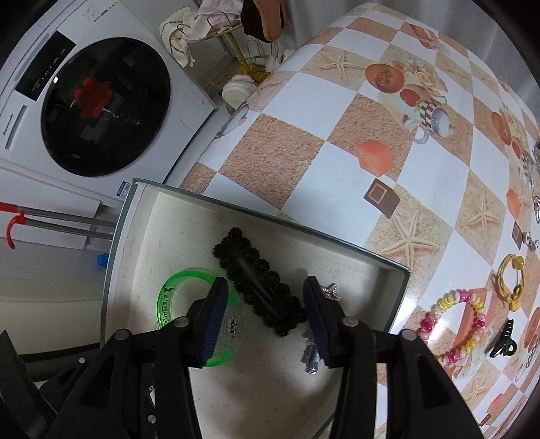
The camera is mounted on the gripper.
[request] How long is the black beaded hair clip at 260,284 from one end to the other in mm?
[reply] Roughly 78 millimetres.
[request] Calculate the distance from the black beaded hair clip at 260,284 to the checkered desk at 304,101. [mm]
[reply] Roughly 153 millimetres.
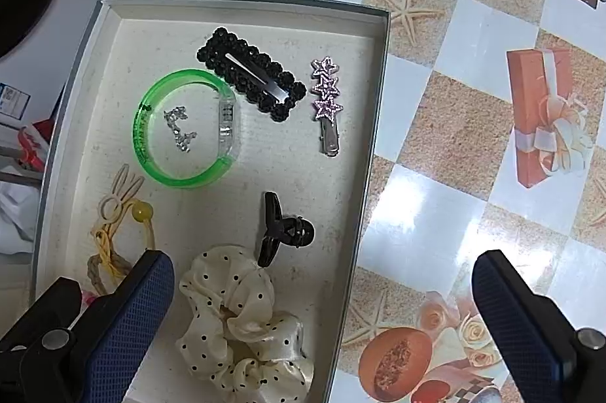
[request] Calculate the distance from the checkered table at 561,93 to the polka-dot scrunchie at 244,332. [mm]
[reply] Roughly 251 millimetres.
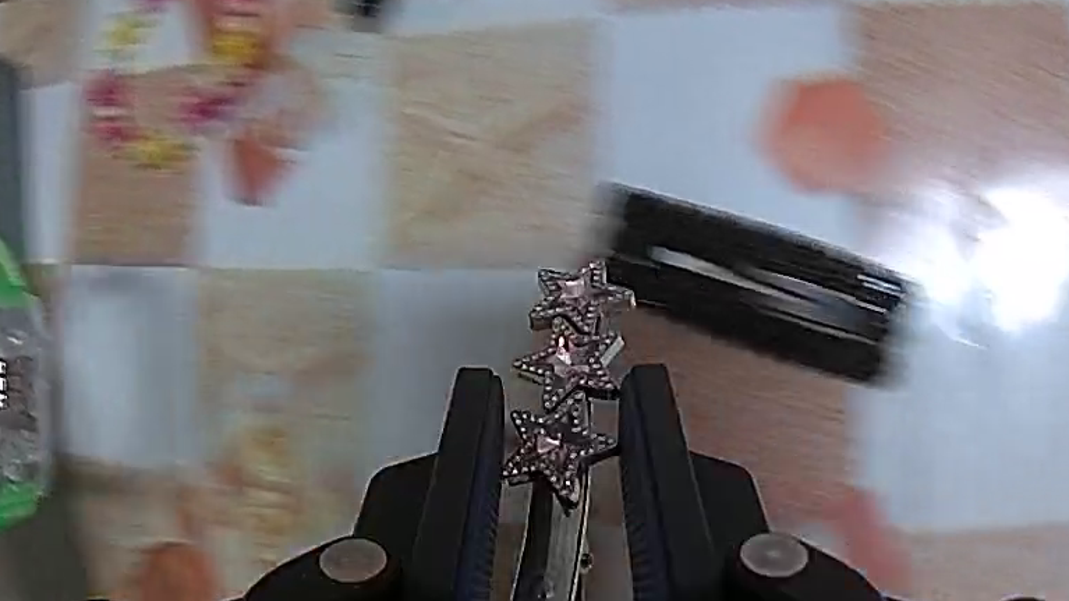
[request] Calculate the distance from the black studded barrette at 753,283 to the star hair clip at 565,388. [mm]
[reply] Roughly 84 millimetres.
